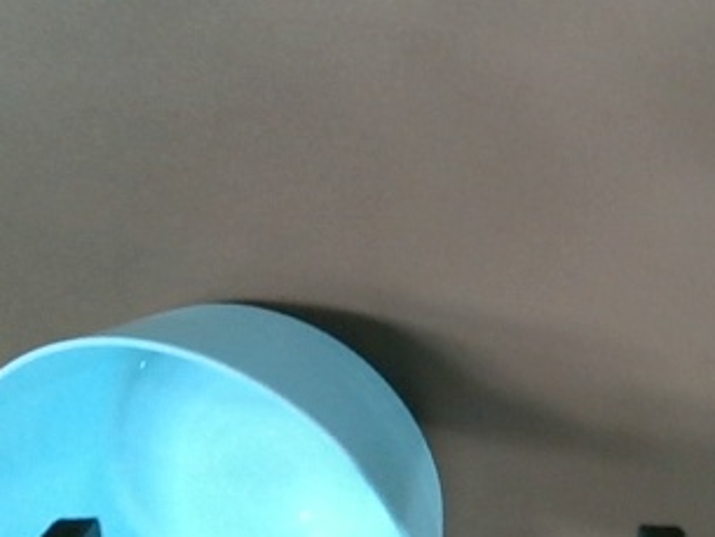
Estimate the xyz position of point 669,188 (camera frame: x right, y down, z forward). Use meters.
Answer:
(0.064, -0.016, 0.181)

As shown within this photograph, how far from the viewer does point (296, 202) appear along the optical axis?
0.211m

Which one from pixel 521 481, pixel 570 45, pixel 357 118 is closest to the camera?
pixel 570 45

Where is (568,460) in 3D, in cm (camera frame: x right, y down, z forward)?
(5.0, 4.5, 21.2)

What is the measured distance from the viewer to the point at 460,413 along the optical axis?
0.714 ft

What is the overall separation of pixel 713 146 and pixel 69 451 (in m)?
0.176

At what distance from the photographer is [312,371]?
0.193 m

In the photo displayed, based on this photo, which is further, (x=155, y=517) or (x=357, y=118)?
(x=155, y=517)

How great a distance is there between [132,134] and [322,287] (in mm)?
58

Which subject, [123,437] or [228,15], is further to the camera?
[123,437]

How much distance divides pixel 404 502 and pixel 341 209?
6.6cm

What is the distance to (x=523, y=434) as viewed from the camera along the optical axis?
214 mm

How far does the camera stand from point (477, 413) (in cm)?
21.6

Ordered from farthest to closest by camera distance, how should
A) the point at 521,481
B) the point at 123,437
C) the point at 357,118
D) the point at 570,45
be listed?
the point at 123,437 → the point at 521,481 → the point at 357,118 → the point at 570,45

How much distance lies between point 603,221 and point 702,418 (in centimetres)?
5.0

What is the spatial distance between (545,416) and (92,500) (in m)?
0.125

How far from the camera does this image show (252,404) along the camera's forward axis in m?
0.236

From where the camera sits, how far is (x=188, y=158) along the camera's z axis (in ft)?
0.713

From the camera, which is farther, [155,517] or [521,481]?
[155,517]

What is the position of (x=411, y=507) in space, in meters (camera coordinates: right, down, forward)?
(0.011, 0.048, 0.187)

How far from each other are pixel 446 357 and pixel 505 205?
1.60 inches

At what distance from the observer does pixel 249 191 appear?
215mm

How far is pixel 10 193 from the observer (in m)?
0.240
